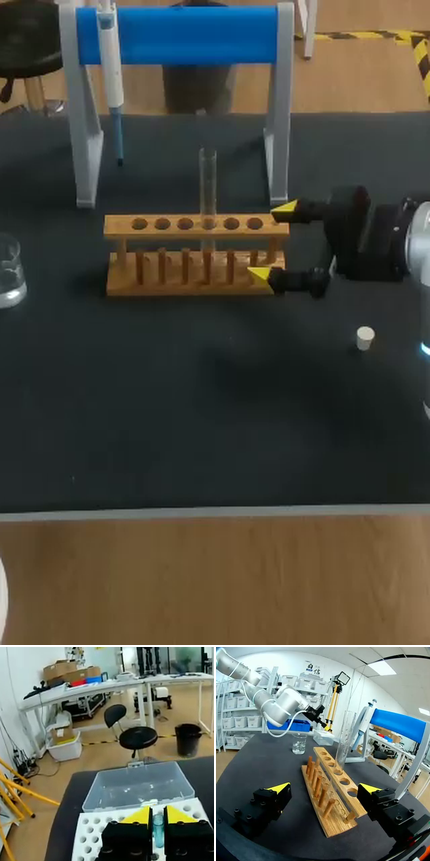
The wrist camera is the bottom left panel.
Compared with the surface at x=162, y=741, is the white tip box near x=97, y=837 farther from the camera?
no
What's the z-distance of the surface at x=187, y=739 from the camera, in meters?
I'd say 1.322 m.
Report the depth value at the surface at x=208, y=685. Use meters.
Somewhere near 3.842 m.
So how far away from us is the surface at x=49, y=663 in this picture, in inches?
The camera is 108.4 in from the surface at x=49, y=663.
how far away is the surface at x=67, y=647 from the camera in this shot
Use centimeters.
The depth is 331.4 cm.
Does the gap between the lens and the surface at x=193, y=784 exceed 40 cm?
no
